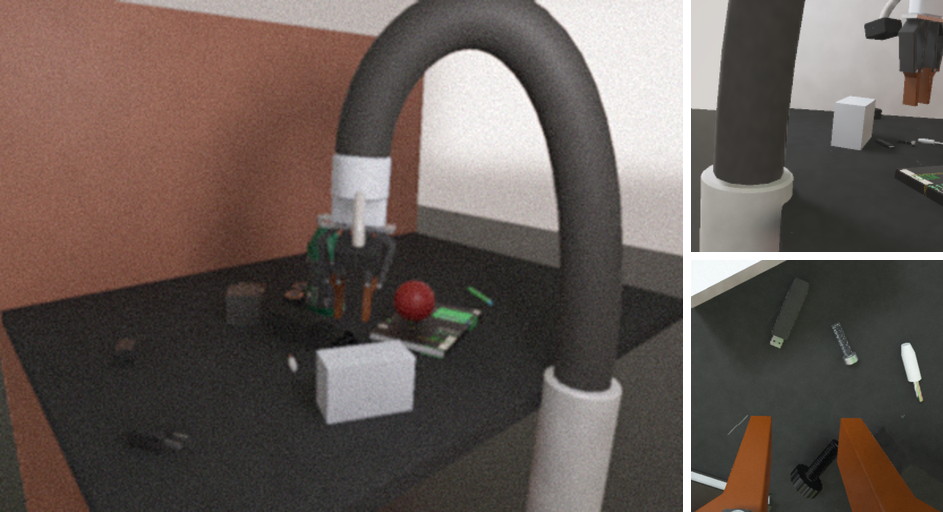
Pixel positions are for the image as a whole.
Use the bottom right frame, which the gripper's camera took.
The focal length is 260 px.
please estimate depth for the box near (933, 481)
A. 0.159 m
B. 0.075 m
A
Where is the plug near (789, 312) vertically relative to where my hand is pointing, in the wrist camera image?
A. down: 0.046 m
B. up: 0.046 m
B
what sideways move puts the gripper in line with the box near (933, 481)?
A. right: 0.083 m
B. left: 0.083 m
A
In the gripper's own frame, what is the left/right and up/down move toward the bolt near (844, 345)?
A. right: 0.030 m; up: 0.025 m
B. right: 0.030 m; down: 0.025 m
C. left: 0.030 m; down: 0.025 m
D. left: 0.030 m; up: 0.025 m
A
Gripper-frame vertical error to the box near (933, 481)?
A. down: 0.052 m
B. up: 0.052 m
A
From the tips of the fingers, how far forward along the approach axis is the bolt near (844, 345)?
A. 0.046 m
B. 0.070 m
B
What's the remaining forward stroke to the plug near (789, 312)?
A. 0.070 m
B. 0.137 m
A
